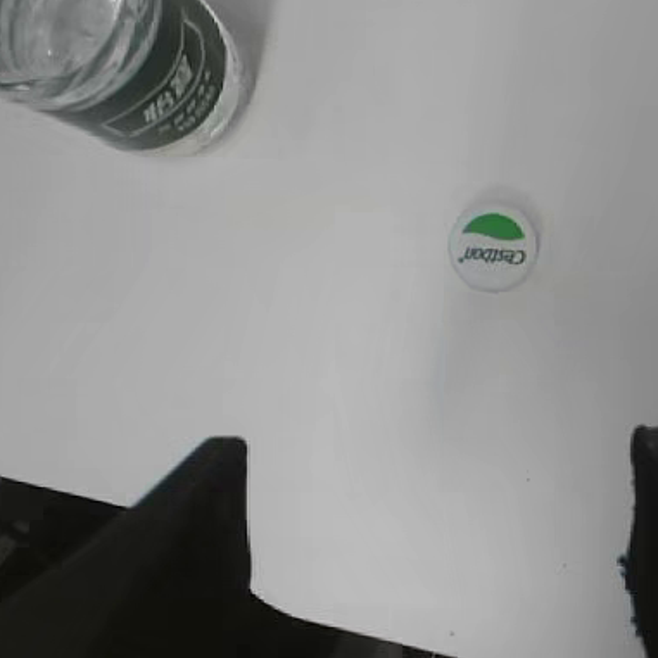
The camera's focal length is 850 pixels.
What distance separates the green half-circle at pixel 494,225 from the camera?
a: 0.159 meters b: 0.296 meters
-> b: 0.296 meters
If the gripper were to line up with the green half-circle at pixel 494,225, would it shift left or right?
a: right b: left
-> a: right
